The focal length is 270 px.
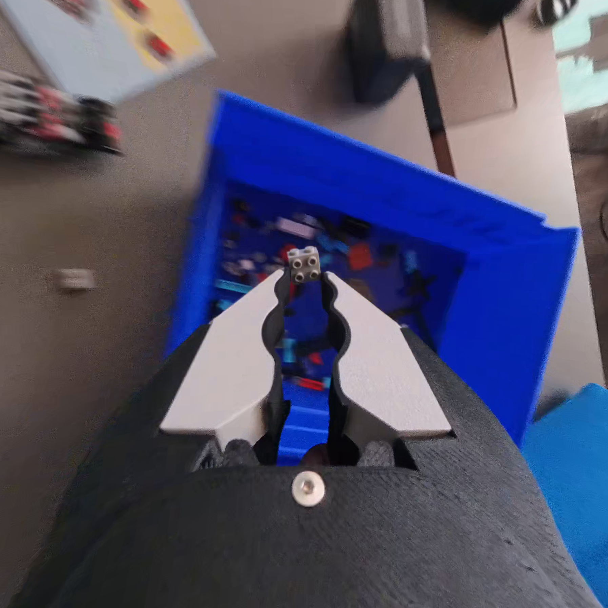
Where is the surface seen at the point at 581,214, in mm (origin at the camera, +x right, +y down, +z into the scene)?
(1393, -449, 1339)

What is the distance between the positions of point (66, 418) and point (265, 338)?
276 millimetres

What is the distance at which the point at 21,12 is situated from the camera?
0.21 m

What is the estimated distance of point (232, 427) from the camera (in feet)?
0.21

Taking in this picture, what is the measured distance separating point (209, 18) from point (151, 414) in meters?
0.33

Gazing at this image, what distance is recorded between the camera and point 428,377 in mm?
78

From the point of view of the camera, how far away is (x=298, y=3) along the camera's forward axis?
9.75 inches

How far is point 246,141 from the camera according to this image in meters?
0.19

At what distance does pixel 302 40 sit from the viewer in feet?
0.83

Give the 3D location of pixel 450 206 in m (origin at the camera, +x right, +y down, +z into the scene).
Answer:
(0.119, -0.079, 0.218)

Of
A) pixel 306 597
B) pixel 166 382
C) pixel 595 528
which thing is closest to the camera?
pixel 306 597

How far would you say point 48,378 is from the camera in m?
0.25

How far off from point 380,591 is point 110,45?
35.8 cm

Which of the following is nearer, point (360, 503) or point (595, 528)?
point (360, 503)

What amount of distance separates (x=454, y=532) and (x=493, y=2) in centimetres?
44.6

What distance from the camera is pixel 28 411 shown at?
0.820ft

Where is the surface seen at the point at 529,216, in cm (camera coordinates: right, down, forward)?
(17.2, -6.7, 20.5)

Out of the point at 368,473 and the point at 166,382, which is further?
the point at 166,382

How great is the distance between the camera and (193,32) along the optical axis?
0.24 metres

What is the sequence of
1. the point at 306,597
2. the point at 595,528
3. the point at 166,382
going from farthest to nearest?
the point at 595,528 > the point at 166,382 > the point at 306,597

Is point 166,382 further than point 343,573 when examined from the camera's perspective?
Yes

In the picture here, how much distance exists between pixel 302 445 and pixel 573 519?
247mm

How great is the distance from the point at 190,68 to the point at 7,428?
35.6 cm
